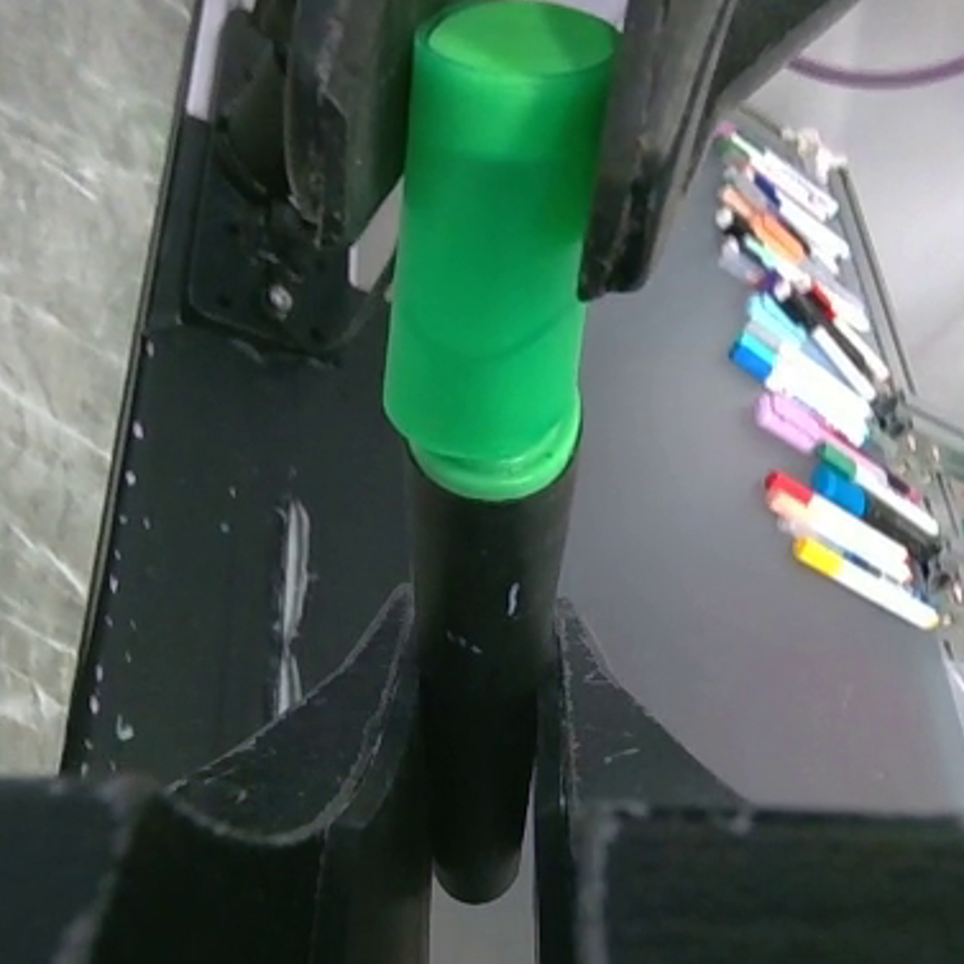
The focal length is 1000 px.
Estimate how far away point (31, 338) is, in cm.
35.8
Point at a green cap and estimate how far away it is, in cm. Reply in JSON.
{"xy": [510, 72], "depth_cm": 6.5}
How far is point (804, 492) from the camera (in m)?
0.599
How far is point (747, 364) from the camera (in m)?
0.639
